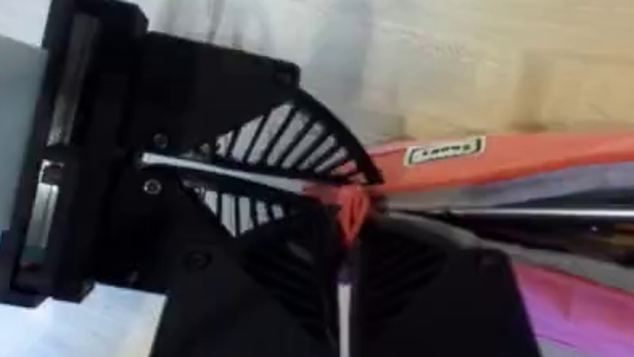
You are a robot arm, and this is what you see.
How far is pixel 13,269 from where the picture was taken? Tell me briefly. Pixel 13,269 sits 6.9 inches from the camera.
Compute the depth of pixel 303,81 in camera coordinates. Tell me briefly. The distance from the camera to pixel 303,81 is 13.3 inches.
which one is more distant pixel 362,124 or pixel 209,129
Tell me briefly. Out of pixel 362,124 and pixel 209,129, the one further from the camera is pixel 362,124.
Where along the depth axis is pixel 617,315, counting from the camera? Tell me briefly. The distance from the camera to pixel 617,315 is 8.4 inches.
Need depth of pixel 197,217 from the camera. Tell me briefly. Along the camera's viewing axis, pixel 197,217 is 7.4 inches out.
